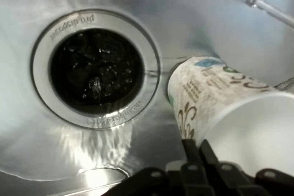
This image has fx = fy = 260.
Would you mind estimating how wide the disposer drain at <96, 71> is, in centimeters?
11.7 centimeters
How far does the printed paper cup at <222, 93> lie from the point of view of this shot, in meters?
0.161 meters
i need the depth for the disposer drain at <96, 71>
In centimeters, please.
25.7 centimeters
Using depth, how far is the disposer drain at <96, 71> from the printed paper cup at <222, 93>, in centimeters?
14.0 centimeters
